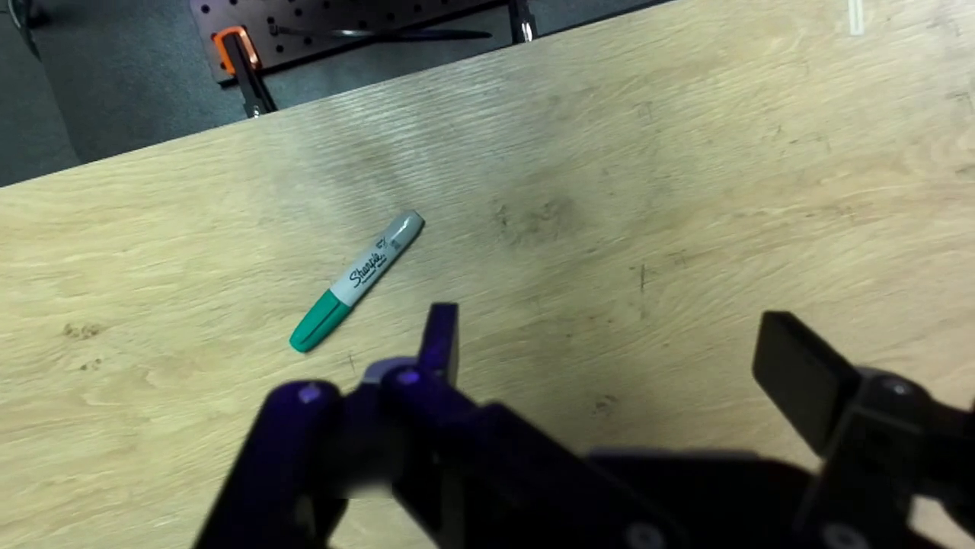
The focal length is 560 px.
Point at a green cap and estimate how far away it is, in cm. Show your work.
Pixel: (326, 315)
Opposite edges: (294, 348), (339, 300)
Size in pixels = sqrt((339 - 294)^2 + (348 - 300)^2) = 66 px
Physical size: about 5.2 cm
Distance from the camera = focal length * physical size / size in pixels = 560 * 5.2 / 66 = 44.1 cm
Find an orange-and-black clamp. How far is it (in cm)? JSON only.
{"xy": [234, 46], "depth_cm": 49.2}
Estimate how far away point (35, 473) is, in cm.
43.2
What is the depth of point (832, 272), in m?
0.456
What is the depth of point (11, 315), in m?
0.426
